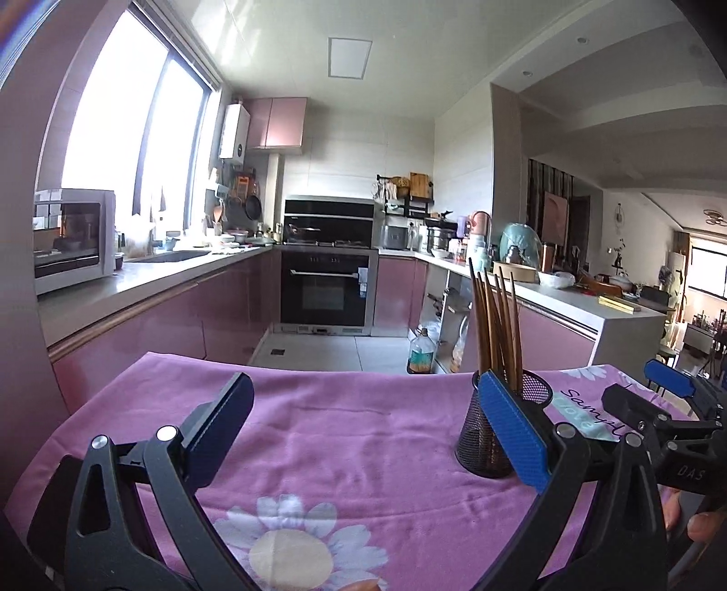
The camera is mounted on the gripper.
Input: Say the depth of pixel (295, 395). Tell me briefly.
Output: About 35 centimeters.
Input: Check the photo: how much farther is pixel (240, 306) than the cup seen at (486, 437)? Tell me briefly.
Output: Depth difference is 127 centimeters.
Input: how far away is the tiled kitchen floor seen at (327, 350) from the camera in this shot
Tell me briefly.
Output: Approximately 214 centimeters.
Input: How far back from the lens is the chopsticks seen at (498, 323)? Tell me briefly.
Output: I'd say 28 centimeters.
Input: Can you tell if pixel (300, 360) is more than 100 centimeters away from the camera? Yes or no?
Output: Yes.
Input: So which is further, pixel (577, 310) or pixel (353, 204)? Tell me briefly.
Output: Pixel (353, 204), I'd say.
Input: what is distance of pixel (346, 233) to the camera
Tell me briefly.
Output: The camera is 265 centimeters from pixel (346, 233).
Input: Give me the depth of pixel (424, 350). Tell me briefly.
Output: I'd say 181 centimeters.
